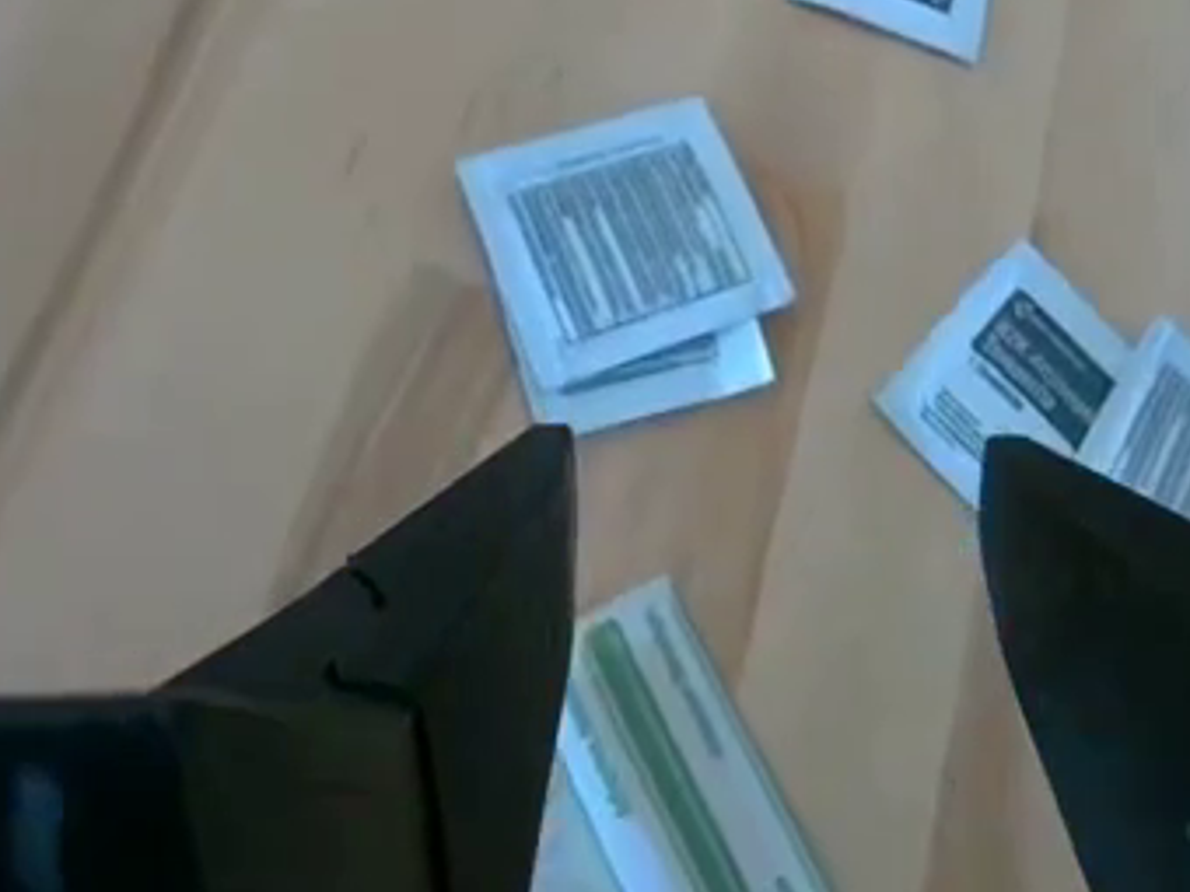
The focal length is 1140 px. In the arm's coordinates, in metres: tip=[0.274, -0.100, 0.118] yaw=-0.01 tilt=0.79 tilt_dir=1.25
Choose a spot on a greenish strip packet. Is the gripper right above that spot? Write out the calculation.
Greenish strip packet: pixel (673, 760)
Going straight down, the gripper lands at: (563, 611)
Error right in the image: about 0.021 m
Error up in the image: about -0.026 m
Image right, in the arm's axes = (cos(yaw), sin(yaw)) = (cos(-0.01), sin(-0.01)) = (1.000, -0.010)
Image up, in the arm's axes = (-sin(yaw), cos(yaw)) = (0.010, 1.000)
Move = error right * image right + error up * image up = 0.021 * (1.000, -0.010) + (-0.026) * (0.010, 1.000) = (0.021, -0.026) m
Goal = tip + move = (0.274, -0.100) + (0.021, -0.026) = (0.295, -0.126) m
Distance to move = sqrt(0.021^2 + (-0.026)^2) = 0.033 m
Lined up (within 0.02 m)? 0.033 >= 0.02, so no
